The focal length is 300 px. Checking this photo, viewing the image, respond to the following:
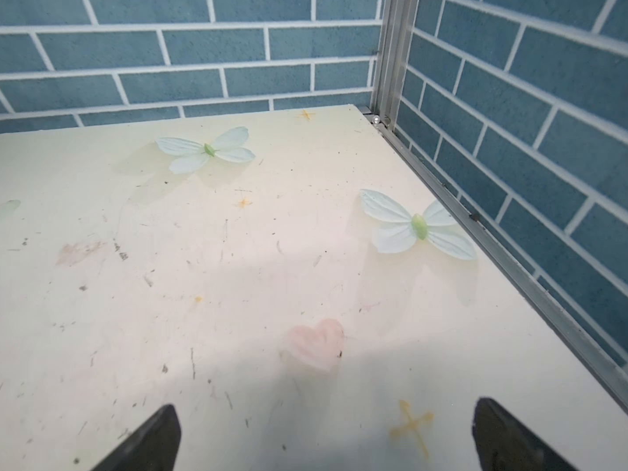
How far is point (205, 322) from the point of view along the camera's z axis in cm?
19.3

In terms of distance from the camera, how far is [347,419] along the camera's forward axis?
0.507 ft

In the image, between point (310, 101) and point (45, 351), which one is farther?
point (310, 101)

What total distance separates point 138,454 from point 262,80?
443 mm

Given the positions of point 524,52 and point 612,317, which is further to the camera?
point 524,52

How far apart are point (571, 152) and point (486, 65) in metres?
0.124

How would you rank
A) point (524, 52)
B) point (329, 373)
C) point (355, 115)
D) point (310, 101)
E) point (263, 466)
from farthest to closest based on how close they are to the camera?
point (310, 101) > point (355, 115) > point (524, 52) > point (329, 373) > point (263, 466)

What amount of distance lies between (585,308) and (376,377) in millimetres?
207

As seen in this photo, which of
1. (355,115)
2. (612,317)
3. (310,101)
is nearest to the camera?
(612,317)

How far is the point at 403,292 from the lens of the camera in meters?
0.214

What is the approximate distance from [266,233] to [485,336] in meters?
0.176

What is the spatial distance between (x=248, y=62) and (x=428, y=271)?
1.171 ft

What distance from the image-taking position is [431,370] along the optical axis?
0.569 ft

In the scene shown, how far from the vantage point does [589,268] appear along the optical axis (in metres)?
0.235

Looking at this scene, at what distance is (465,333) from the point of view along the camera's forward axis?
7.51 inches

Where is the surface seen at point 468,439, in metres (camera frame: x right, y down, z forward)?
(0.080, 0.099, 0.148)

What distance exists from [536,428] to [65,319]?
28.5 cm

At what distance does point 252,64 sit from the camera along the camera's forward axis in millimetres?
418

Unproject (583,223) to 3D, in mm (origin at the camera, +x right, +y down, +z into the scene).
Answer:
(219, -9, 234)

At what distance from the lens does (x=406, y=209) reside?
0.921ft

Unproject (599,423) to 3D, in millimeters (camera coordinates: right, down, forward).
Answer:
(157, 96, 154)

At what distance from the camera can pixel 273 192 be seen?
0.296 m

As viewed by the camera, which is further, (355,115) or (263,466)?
(355,115)
